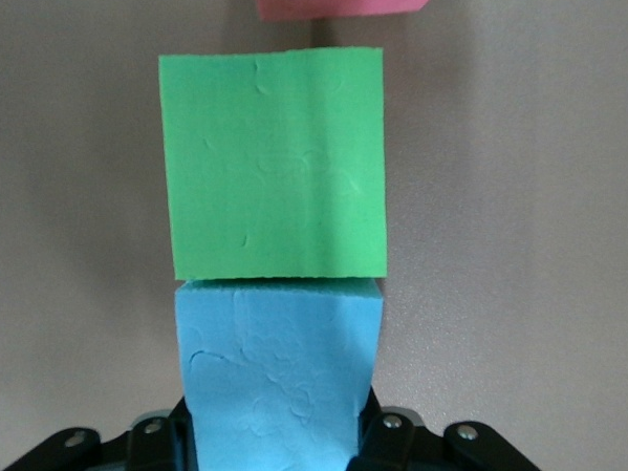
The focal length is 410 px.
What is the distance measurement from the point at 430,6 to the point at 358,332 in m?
0.130

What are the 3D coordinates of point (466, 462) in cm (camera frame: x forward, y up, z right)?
(9.9, -5.6, 3.8)

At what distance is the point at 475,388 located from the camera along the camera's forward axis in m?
0.178

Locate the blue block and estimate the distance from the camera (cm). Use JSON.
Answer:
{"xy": [278, 372], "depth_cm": 11.2}

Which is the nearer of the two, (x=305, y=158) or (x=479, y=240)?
(x=305, y=158)

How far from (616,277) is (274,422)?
15.5 centimetres

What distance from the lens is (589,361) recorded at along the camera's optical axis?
17.6 cm

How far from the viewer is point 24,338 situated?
17.7cm

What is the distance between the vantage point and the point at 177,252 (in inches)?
4.29

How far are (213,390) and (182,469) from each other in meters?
0.023

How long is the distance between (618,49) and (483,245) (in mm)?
92

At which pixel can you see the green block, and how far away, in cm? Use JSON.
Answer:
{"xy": [273, 163], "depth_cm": 10.6}

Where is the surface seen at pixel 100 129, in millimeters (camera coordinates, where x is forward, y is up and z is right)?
(165, 44, -88)

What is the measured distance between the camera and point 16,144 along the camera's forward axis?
0.167 metres

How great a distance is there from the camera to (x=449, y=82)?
16.2 centimetres

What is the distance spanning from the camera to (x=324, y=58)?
0.102 meters

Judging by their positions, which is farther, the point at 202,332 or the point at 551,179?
the point at 551,179

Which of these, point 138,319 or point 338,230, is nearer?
point 338,230

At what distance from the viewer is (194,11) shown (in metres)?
0.158
